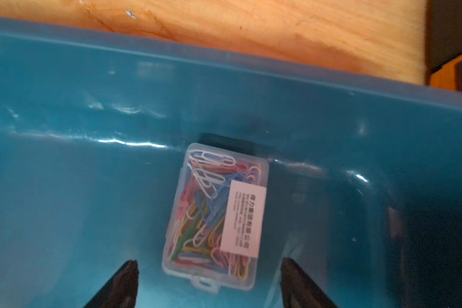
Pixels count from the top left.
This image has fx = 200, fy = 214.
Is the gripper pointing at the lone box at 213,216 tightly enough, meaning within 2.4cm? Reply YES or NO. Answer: YES
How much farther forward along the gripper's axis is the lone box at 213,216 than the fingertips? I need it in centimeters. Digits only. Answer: 2.4
